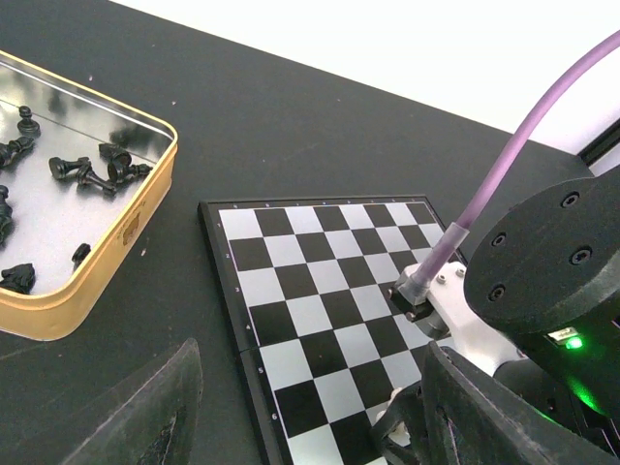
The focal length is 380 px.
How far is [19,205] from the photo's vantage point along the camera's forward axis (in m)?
0.28

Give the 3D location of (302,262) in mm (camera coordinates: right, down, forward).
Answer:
(-8, 24, 337)

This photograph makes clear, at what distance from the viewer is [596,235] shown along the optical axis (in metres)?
0.10

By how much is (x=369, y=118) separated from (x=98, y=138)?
0.37 meters

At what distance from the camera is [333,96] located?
1.883ft

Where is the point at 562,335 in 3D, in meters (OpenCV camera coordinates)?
(0.070, 0.028, 0.105)

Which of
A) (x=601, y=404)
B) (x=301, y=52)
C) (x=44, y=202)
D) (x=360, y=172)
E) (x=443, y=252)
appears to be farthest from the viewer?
(x=301, y=52)

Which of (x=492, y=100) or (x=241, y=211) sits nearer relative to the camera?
(x=241, y=211)

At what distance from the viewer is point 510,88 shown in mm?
711

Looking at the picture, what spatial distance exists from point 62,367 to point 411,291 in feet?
0.72

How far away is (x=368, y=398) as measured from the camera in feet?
0.93

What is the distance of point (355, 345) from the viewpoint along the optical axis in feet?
1.00

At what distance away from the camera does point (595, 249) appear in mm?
101

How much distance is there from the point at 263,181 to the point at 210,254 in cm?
11.8

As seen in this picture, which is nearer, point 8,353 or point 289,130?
point 8,353

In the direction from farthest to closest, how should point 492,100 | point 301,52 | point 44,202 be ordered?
point 492,100
point 301,52
point 44,202

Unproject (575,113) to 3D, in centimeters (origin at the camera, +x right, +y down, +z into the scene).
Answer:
(54.6, -25.1, 77.5)

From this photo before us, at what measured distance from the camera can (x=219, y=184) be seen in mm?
377

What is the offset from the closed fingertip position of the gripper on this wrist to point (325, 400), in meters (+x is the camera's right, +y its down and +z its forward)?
(0.009, 0.084, 0.173)

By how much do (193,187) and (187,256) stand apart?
0.08m

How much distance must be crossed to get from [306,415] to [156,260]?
0.540 feet

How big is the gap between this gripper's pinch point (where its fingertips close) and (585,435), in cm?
12.5

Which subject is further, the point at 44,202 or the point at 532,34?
the point at 532,34

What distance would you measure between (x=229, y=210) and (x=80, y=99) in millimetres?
155

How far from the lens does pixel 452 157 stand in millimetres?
595

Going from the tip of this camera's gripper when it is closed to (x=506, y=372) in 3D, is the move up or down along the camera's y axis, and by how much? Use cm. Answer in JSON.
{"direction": "down", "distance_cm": 3.5}

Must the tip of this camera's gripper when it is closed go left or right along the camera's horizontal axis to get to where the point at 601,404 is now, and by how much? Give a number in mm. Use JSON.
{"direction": "right", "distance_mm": 88}
